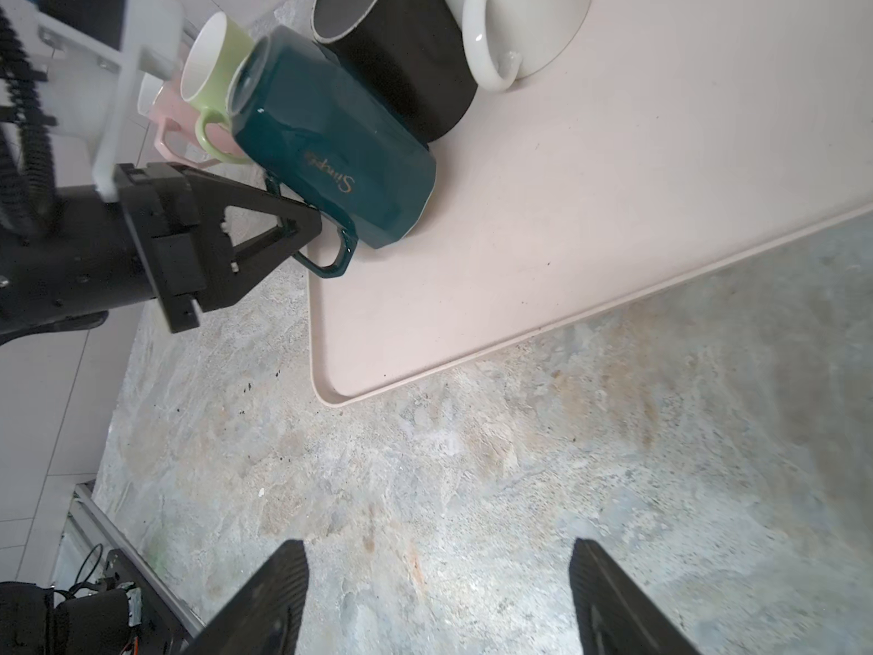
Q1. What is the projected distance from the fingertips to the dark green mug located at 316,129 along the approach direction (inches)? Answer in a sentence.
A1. In the gripper's forward direction, the gap from the tips to the dark green mug located at 316,129 measures 7.2 in.

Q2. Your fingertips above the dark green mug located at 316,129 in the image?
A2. No.

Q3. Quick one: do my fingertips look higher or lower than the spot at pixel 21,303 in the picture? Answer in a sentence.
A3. The fingertips are lower in the picture.

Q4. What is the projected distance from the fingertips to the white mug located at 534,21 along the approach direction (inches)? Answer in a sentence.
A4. In the gripper's forward direction, the gap from the tips to the white mug located at 534,21 measures 9.0 in.

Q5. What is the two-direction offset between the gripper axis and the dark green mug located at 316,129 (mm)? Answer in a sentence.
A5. To center the dark green mug located at 316,129 on the tool axis, the gripper moves 65 mm left and 97 mm up.

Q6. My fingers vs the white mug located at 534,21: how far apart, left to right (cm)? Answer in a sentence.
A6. The lateral move that lines the hand up with the white mug located at 534,21 is 6.5 cm right.

